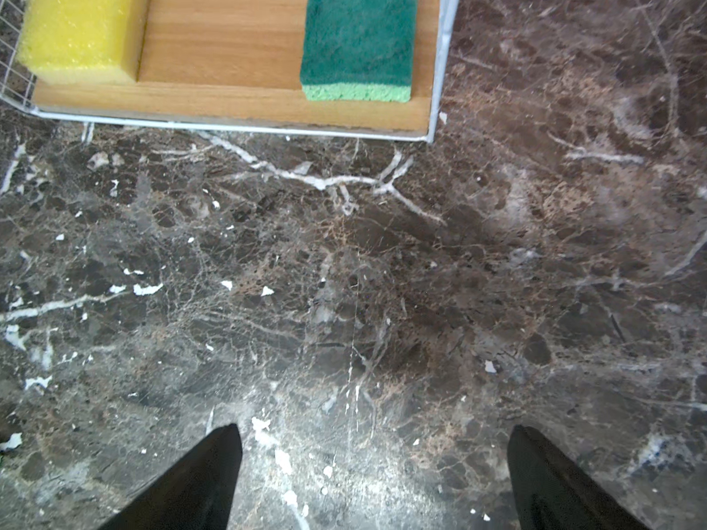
Is the yellow sponge at <82, 37> beyond where the jaws end up after a 30 cm advance along their pointing direction? (yes/no)
No.
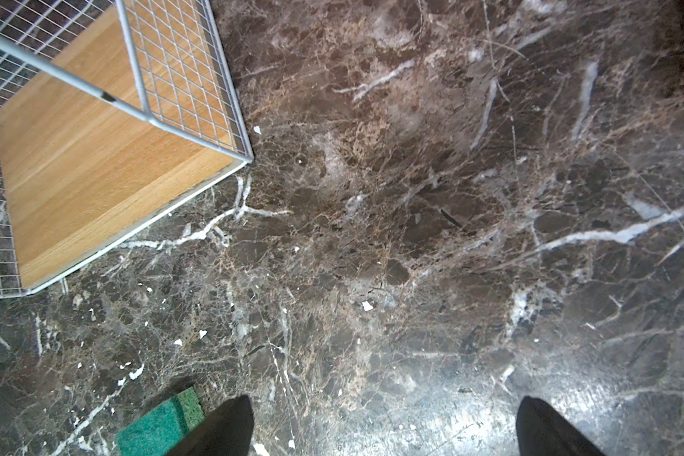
Is the green sponge beyond where the jaws end up after a 16 cm advance along their pointing direction? (yes/no)
No.
